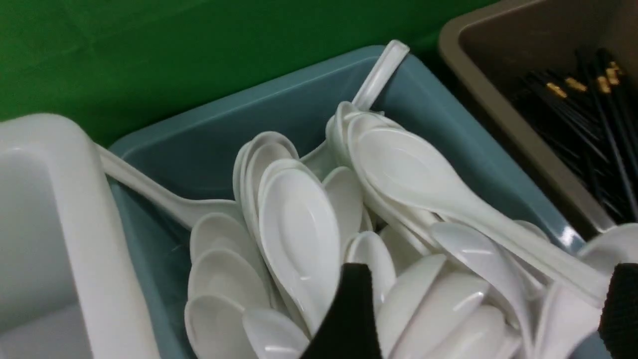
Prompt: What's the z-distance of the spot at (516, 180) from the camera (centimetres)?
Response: Somewhere near 24.3 cm.

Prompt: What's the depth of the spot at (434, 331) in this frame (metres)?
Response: Close to 0.214 m.

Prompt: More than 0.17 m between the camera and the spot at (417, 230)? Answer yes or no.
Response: Yes.

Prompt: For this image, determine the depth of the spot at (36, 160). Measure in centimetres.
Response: The camera is 19.9 cm from the spot at (36, 160).

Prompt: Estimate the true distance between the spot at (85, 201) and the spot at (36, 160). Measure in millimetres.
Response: It's about 35 mm.

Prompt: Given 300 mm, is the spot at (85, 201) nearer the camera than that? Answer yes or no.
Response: Yes.

